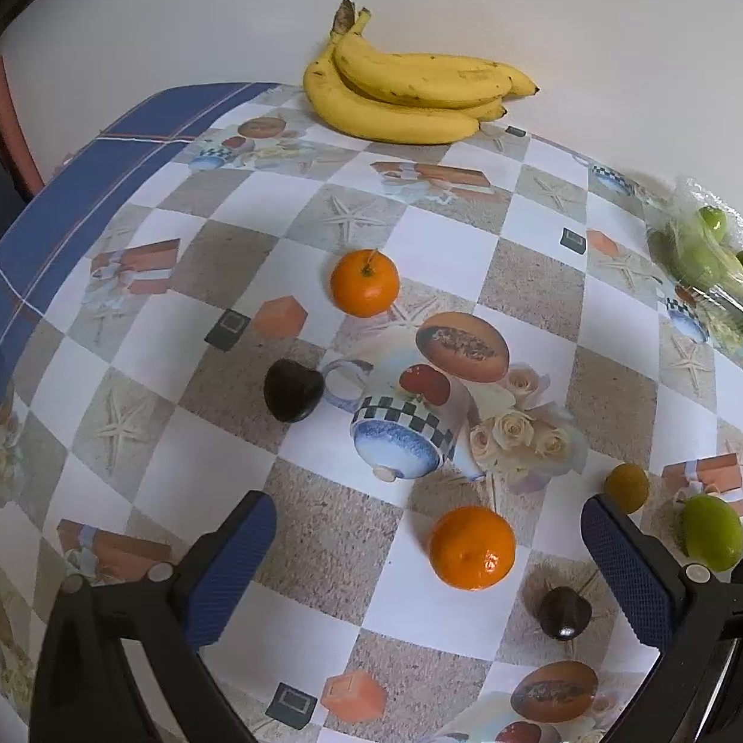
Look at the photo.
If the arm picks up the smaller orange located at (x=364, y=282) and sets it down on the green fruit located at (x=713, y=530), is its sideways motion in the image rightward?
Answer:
Yes.
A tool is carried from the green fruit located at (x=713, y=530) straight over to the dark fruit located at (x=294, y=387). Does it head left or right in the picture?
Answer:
Left.
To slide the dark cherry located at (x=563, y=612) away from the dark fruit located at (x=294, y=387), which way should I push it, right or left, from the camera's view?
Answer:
Right.
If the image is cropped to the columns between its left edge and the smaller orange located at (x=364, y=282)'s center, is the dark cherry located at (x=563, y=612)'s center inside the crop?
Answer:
No.
